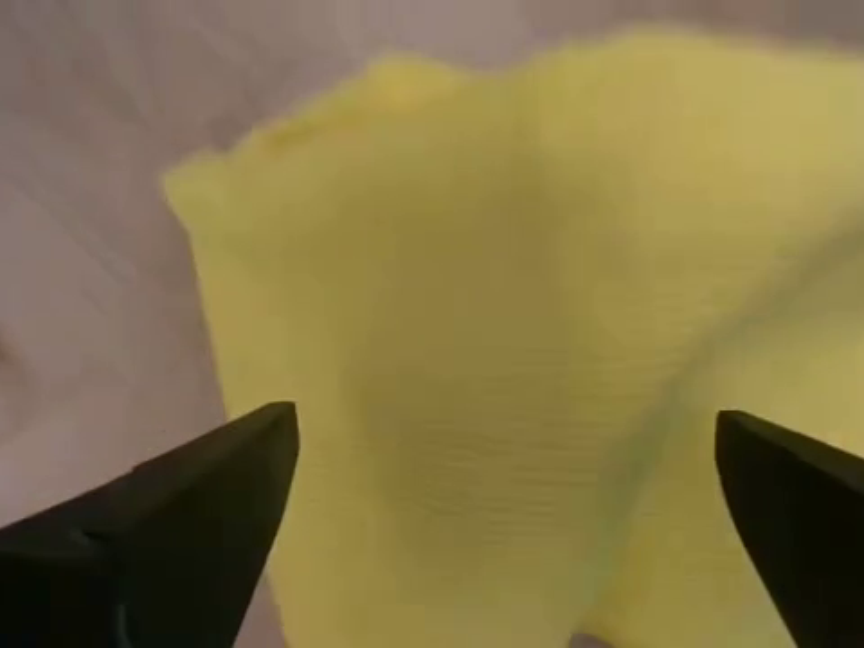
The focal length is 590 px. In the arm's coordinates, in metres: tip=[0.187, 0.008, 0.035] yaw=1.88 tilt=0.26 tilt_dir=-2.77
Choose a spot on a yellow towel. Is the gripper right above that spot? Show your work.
Yellow towel: pixel (486, 360)
Where the gripper would land: (500, 382)
Offset right in the picture ~ -0.003 m
Offset up in the picture ~ 0.006 m
Picture right, in the arm's axes = (cos(yaw), sin(yaw)) = (cos(1.88), sin(1.88)) = (-0.304, 0.953)
Picture up, in the arm's axes = (-sin(yaw), cos(yaw)) = (-0.953, -0.304)
Move = offset right * picture right + offset up * picture up = -0.003 * (-0.304, 0.953) + 0.006 * (-0.953, -0.304) = (-0.005, -0.005) m
Target = tip + move = (0.187, 0.008) + (-0.005, -0.005) = (0.182, 0.003) m
Length of the move = sqrt((-0.005)**2 + (-0.005)**2) = 0.007 m
Lined up (within 0.02 m)? 0.007 < 0.02, so yes
